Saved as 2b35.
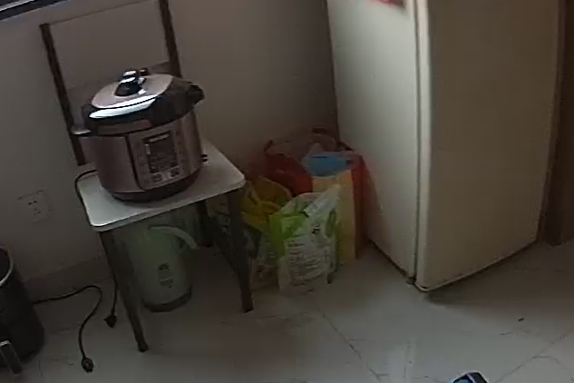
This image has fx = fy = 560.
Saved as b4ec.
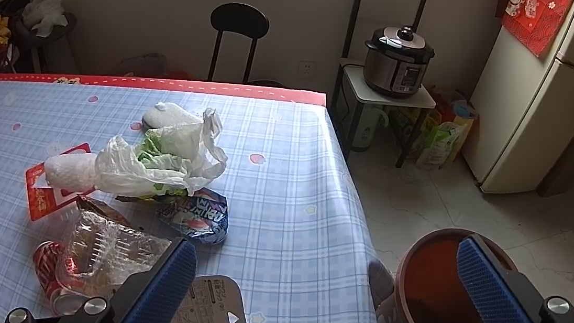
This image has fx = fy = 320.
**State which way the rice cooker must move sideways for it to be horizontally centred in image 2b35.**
right

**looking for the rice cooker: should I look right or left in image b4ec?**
right

